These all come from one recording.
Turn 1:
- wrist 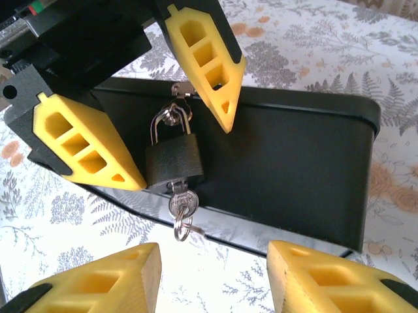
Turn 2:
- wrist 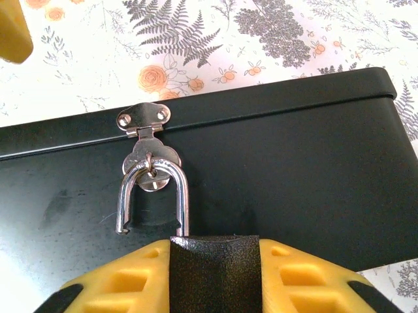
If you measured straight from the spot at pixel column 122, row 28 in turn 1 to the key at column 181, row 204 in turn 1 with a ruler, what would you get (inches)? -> 3.9 inches
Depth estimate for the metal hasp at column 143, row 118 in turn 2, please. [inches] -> 4.3 inches
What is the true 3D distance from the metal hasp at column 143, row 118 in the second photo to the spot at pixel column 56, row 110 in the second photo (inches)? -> 10.1 inches
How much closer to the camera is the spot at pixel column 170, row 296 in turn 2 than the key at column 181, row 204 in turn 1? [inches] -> 2.4 inches
